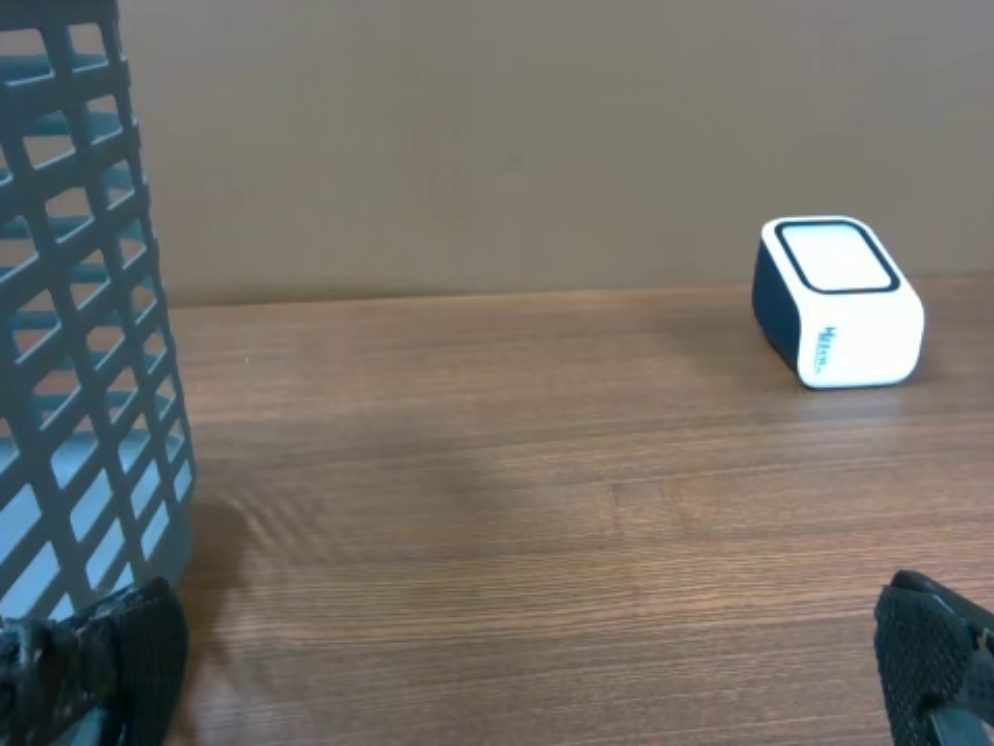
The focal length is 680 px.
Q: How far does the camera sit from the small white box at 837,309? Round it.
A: 0.45 meters
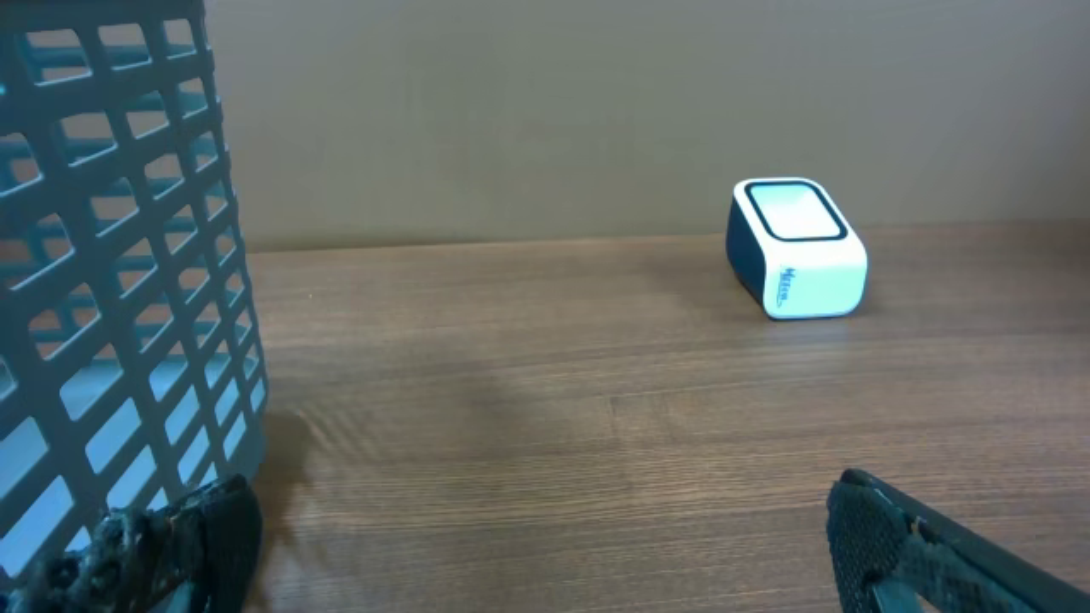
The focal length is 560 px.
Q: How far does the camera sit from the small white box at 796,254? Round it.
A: 0.45 meters
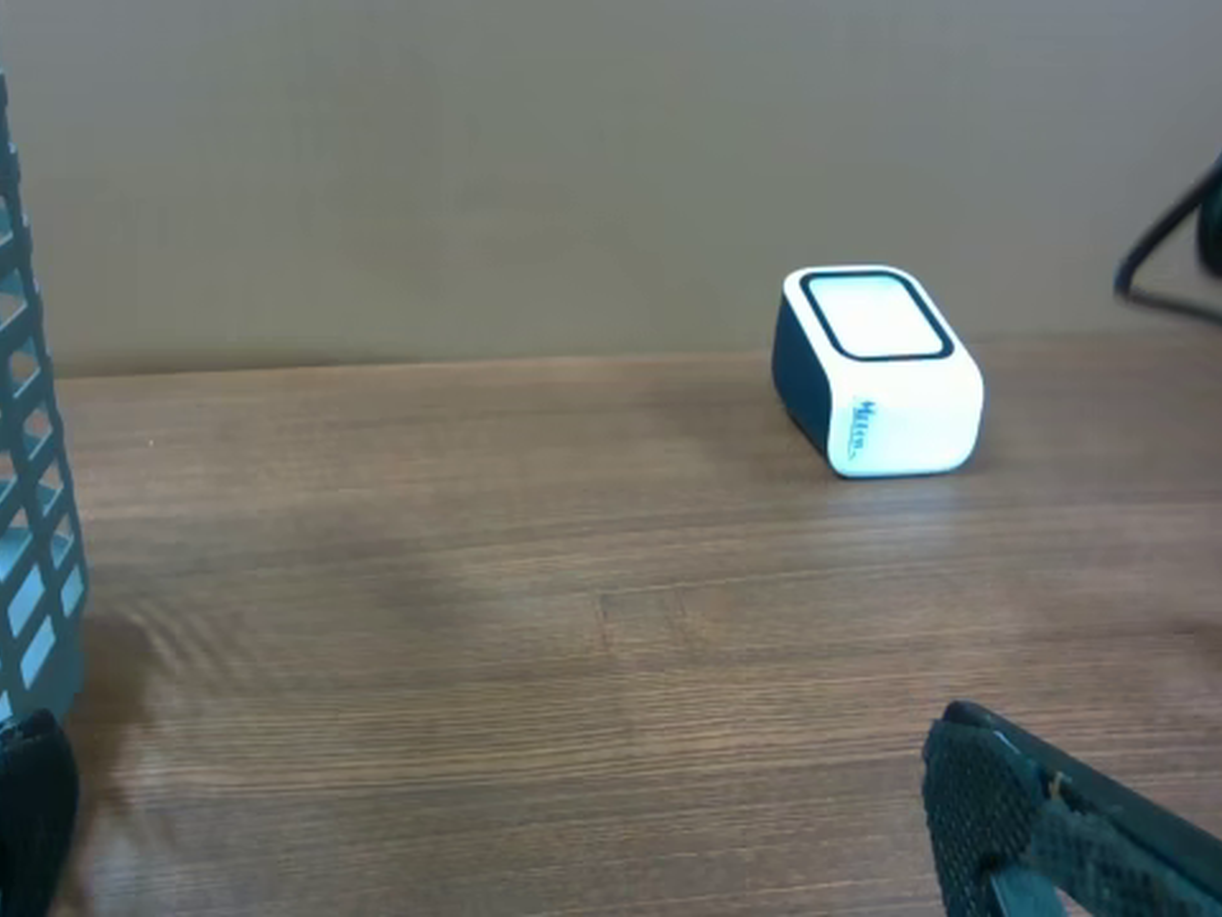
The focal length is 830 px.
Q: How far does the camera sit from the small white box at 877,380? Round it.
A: 0.45 meters
